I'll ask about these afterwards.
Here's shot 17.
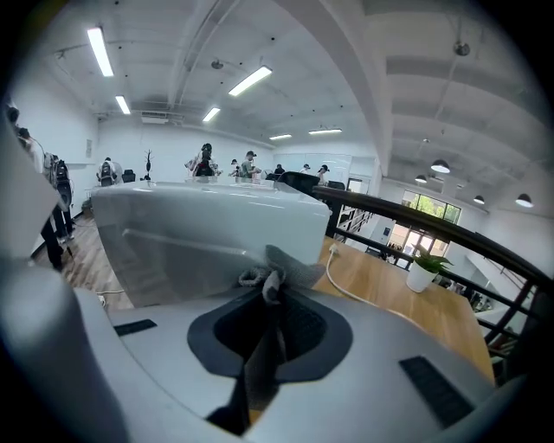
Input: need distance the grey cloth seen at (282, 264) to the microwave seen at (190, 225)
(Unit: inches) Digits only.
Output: 3.6
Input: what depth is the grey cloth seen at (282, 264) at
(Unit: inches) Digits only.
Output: 4.3
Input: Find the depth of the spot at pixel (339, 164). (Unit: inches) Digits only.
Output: 180.8
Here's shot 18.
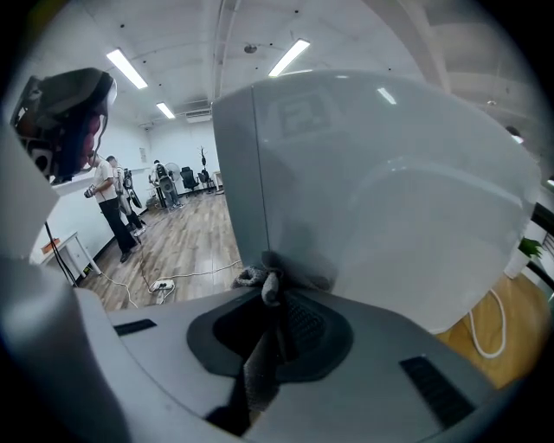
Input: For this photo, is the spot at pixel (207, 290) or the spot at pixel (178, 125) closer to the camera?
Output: spot at pixel (207, 290)
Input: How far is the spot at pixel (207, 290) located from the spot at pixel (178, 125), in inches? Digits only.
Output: 229.9
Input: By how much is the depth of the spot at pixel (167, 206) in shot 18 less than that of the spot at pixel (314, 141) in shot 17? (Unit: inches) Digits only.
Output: 55.3
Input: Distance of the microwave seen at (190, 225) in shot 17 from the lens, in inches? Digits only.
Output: 4.3
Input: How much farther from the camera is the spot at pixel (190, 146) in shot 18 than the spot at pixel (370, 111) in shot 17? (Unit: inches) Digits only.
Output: 113.7
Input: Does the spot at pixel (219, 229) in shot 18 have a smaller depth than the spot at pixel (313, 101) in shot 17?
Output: Yes.
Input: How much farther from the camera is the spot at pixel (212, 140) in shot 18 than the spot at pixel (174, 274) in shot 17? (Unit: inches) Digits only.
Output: 167.2
